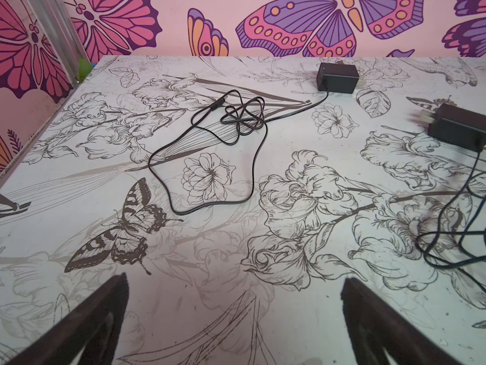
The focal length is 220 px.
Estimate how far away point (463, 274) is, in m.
0.168
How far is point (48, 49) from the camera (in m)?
0.366
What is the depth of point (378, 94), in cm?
32.1
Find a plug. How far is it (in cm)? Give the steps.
Position in the image: (459, 126)
Edges: (451, 143), (463, 108)
Size in the image = √((463 - 451)² + (143 - 108)²) = 37 px
Real size ≈ 4.0 cm
Distance from the camera = focal length · real size / size in the image = 220 · 4.0 / 37 = 23.8 cm
